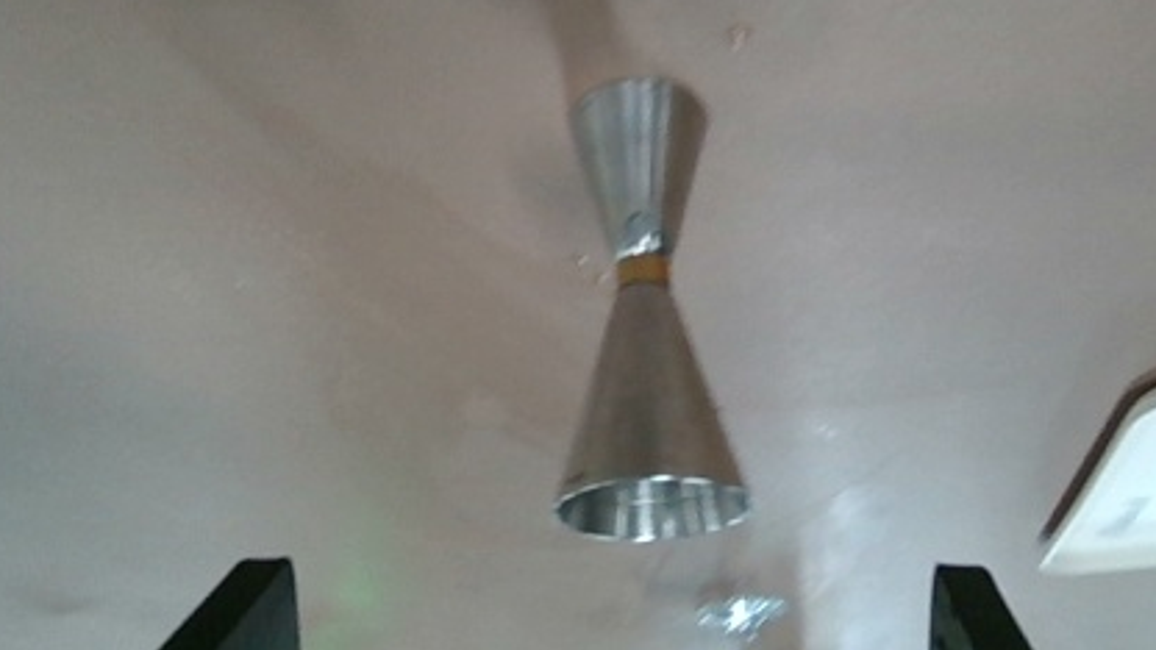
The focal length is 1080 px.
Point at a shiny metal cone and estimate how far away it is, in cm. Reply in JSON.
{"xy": [637, 126], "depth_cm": 30.4}
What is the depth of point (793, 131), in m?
0.320
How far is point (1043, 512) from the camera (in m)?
0.651
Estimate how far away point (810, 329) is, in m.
0.429
